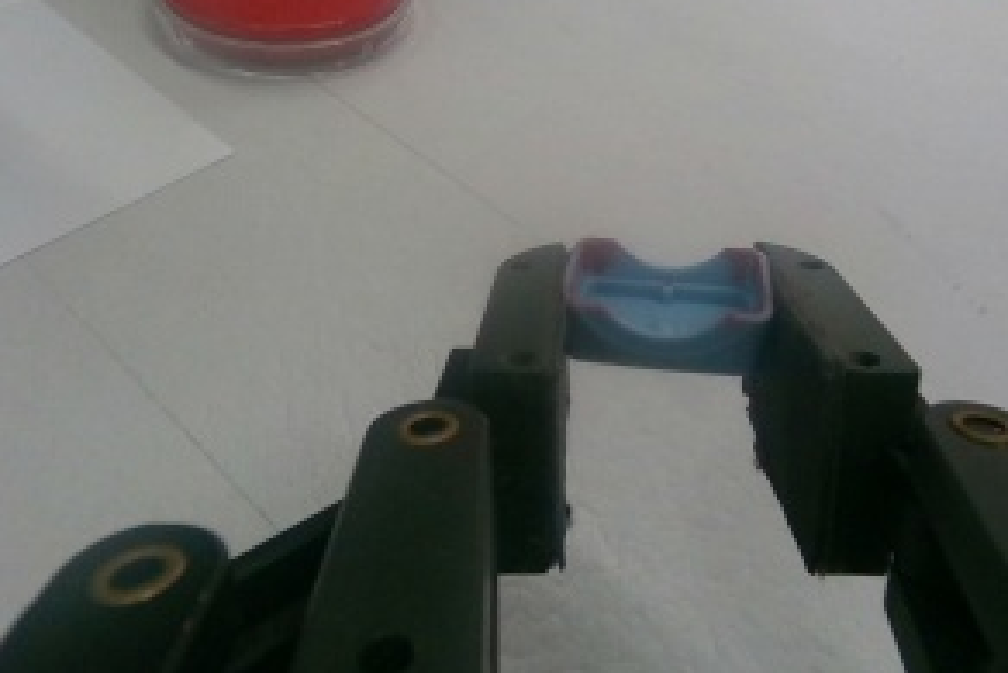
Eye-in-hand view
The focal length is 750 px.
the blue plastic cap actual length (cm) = 2.3
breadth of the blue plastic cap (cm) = 1.1
